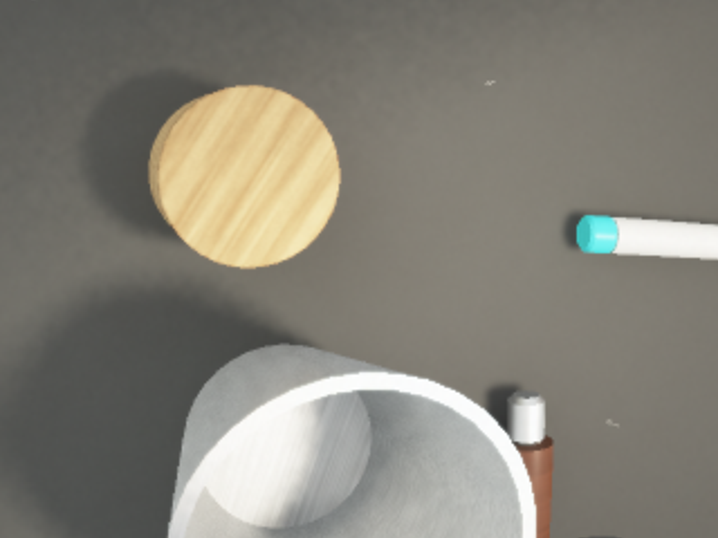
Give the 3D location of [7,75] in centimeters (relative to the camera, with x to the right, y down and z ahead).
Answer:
(-8.5, -4.9, 21.9)

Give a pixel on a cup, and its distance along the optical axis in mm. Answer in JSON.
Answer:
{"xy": [342, 534], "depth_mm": 244}

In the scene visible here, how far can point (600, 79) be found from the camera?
0.26 metres

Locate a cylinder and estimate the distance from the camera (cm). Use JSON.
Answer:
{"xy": [245, 175], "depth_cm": 20.4}

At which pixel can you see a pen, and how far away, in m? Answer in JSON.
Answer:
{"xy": [683, 240], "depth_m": 0.266}

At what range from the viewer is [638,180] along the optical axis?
271mm

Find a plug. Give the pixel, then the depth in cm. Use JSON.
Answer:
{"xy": [535, 458], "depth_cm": 25.6}

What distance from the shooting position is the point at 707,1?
270 millimetres

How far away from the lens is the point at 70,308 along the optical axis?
0.758 ft

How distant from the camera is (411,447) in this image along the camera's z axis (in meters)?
0.23

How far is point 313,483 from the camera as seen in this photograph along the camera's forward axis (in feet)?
0.83

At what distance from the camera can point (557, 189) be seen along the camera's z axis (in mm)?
264

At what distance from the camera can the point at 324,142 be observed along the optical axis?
208 millimetres
